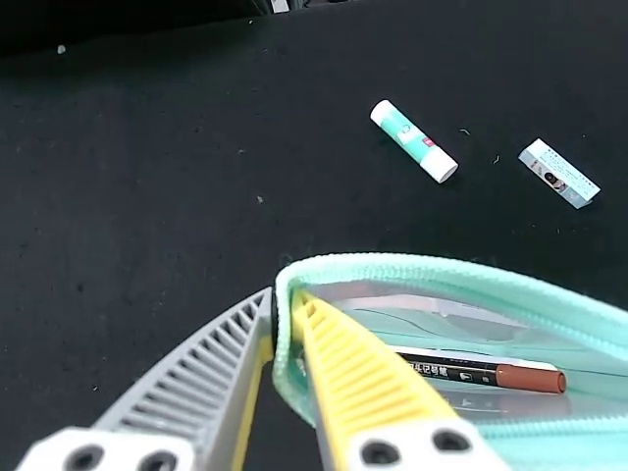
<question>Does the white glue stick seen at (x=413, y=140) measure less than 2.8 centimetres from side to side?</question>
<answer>yep</answer>
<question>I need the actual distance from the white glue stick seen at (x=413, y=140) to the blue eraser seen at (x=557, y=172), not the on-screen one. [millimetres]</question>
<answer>I'd say 94 millimetres.</answer>
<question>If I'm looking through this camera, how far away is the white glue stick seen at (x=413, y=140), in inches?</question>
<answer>It's roughly 11.7 inches from the lens.</answer>
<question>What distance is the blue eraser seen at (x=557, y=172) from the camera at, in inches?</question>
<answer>I'd estimate 11.4 inches.</answer>
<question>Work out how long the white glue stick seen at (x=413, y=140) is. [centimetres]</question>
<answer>Maybe 6.9 centimetres.</answer>
